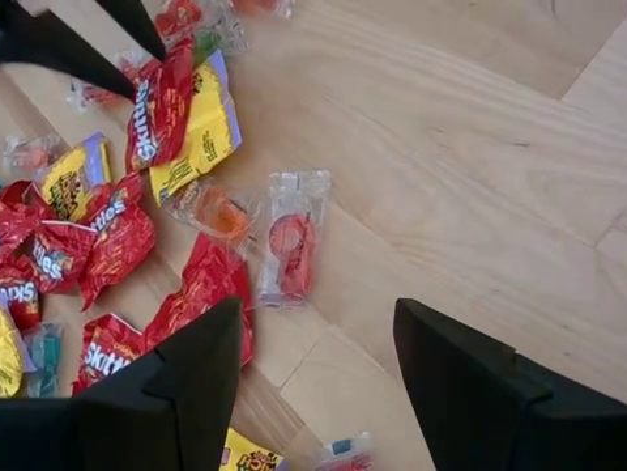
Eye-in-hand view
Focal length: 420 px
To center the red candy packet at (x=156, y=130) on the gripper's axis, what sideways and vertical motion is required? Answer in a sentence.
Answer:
The alignment correction needed for the red candy packet at (x=156, y=130) in the tool frame is 9.4 cm left and 2.4 cm up.
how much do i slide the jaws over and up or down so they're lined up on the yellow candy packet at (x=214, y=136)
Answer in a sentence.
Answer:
To face the yellow candy packet at (x=214, y=136) head-on, the hand should translate 5.0 cm left and 2.3 cm up.
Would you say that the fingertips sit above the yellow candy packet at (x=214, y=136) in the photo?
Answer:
No.
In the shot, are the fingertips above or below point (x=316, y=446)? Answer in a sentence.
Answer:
In the shot, the fingertips are above point (x=316, y=446).
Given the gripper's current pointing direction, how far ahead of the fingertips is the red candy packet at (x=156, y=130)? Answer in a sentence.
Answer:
To be level with the red candy packet at (x=156, y=130), the gripper must still advance 19.6 cm.
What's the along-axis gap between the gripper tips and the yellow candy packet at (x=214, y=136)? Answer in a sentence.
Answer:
Depth-wise, along the approach, the yellow candy packet at (x=214, y=136) lies in front of the fingers by 16.5 cm.
